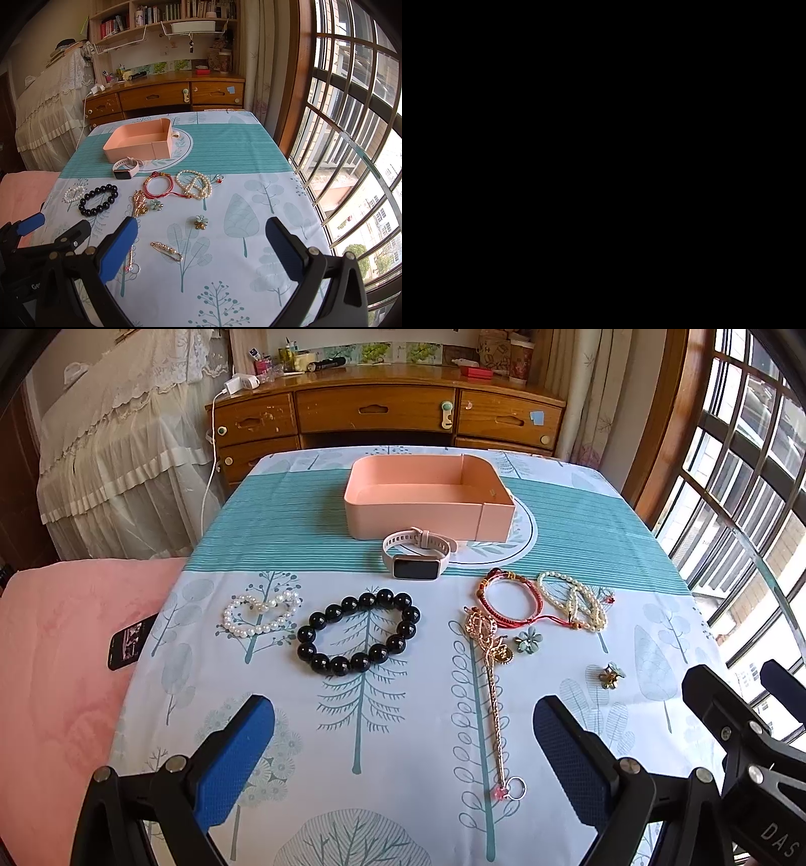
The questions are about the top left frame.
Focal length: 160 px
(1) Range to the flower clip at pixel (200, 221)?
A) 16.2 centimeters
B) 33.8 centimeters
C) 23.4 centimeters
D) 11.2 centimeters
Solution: C
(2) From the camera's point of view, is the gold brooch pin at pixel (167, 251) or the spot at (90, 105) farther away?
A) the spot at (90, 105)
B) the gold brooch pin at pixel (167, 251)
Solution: A
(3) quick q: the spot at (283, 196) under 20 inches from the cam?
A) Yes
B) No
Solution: A
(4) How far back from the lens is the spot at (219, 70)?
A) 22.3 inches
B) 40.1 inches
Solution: B
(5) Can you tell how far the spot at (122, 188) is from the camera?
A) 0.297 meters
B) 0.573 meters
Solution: A
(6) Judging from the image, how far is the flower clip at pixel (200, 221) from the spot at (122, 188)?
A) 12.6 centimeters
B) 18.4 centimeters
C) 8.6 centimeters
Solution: B
